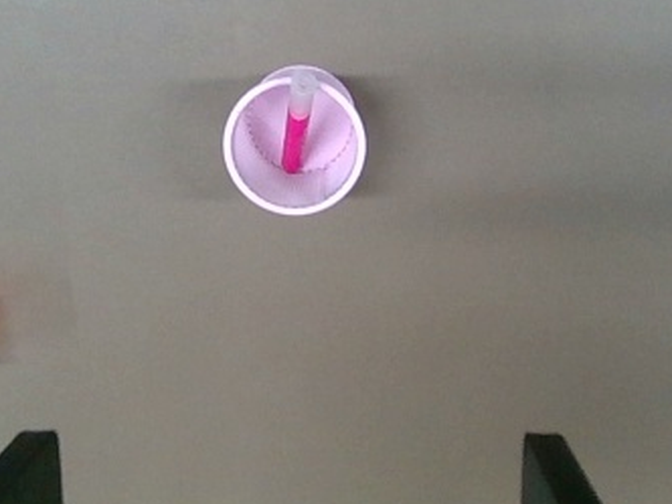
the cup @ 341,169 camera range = 54.8 centimeters.
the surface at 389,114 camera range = 58.9 centimeters.
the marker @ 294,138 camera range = 53.8 centimeters.
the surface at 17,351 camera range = 65.4 centimeters.
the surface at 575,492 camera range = 12.9 centimeters.
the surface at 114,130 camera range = 59.3 centimeters.
